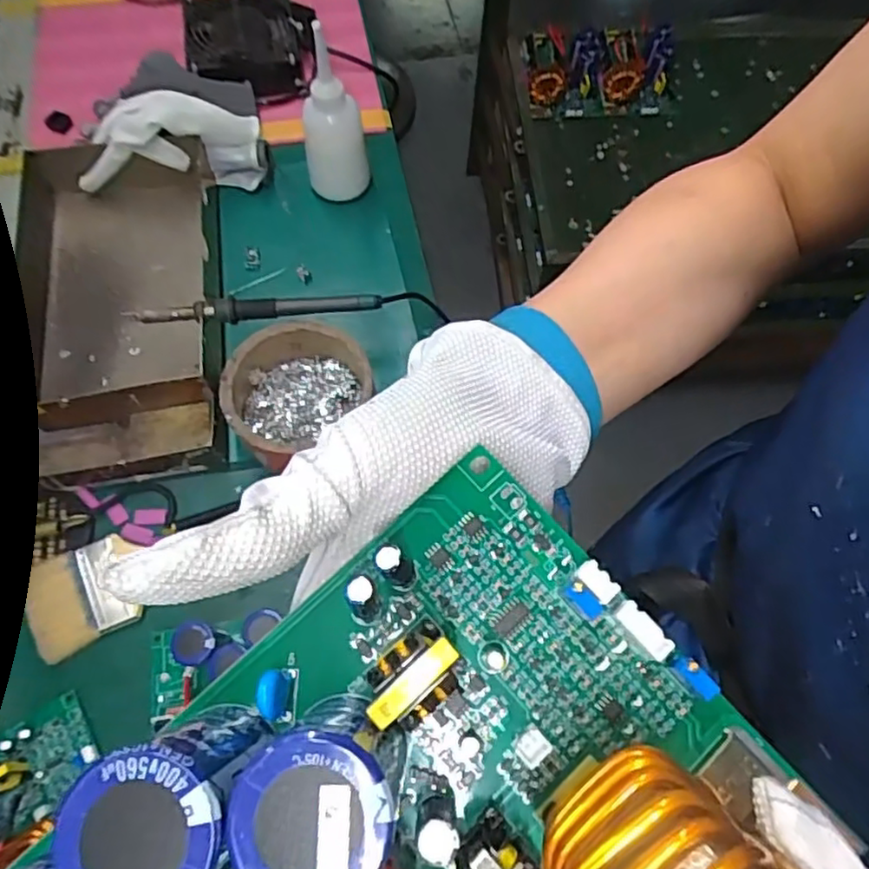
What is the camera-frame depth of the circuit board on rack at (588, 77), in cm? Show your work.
Edge pixels: (520, 56), (673, 56)
Actual size across the line of sight ≈ 27.7 cm
Apparent size = 673 − 520 = 153 px
Focal length ≈ 650 px
Depth = focal length × actual size ÷ apparent size = 650 × 27.7 ÷ 153 = 117.7 cm
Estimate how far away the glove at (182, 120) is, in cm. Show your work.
Edge pixels: (80, 177), (266, 173)
Actual size across the line of sight ≈ 18.3 cm
Apparent size = √((266 − 80)² + (177 − 173)²) = 186 px
Depth = focal length × actual size ÷ apparent size = 650 × 18.3 ÷ 186 = 64.0 cm
